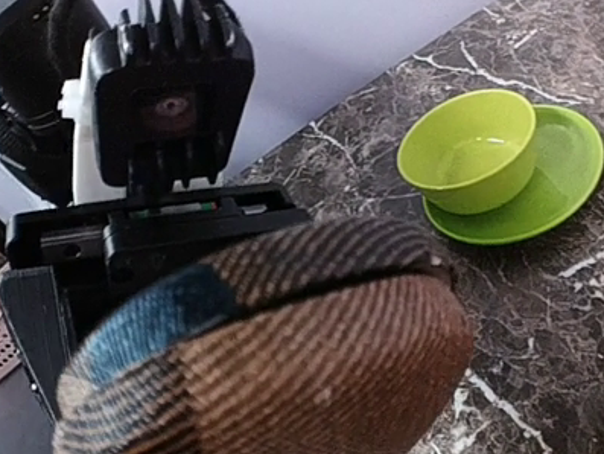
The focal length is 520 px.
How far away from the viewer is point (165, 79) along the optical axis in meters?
0.106

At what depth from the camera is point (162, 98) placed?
4.38 inches

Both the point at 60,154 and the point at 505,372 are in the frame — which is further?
the point at 505,372

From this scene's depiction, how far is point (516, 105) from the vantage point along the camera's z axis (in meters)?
0.373

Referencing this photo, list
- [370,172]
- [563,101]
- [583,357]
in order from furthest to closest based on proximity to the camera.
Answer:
1. [370,172]
2. [563,101]
3. [583,357]

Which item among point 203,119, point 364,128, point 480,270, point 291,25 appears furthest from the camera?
point 291,25

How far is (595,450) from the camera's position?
0.226 meters

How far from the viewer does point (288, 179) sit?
0.611 metres

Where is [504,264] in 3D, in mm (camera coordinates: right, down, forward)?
(142, 24, 347)

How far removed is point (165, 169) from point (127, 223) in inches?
1.33

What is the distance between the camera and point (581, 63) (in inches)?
17.22

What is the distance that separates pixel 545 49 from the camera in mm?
486

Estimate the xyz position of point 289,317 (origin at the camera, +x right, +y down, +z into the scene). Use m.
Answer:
(-0.001, 0.009, 0.051)

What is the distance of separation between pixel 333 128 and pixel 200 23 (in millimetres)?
534

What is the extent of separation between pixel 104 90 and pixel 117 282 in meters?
0.074

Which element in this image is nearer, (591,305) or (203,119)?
(203,119)

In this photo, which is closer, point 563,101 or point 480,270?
point 480,270

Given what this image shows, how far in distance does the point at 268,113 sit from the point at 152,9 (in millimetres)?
607

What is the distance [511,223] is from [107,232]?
29.0 cm

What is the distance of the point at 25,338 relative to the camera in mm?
126

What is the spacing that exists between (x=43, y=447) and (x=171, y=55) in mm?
575

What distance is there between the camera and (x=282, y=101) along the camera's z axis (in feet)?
2.285

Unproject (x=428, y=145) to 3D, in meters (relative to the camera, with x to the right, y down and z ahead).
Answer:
(0.104, -0.067, 0.418)
